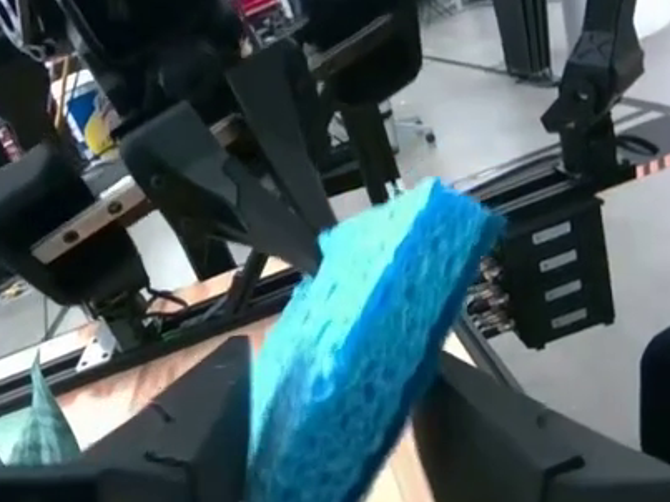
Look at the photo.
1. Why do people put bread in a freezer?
Freezing bread keeps it from going stale or mouldy for longer.
2. Distance of the point at (270, 130) from the lens?
8 in
3. Which of the point at (240, 348) and the point at (586, 295) is at the greater distance from the camera?
the point at (586, 295)
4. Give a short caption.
Robot grippers with a blue sponge
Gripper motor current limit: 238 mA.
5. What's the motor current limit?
238 mA
6. Next, the distance between the sponge at pixel (356, 363) and the point at (215, 39).
6 in
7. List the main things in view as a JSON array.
["blue sponge", "black robot grippers", "wooden surface", "black metal rails", "black box with pale labels", "teal pointed object", "grey floor"]
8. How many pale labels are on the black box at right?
There are four pale labels on it.
9. Of the two, the point at (542, 329) and the sponge at pixel (356, 363), which is closest to the camera?
the sponge at pixel (356, 363)
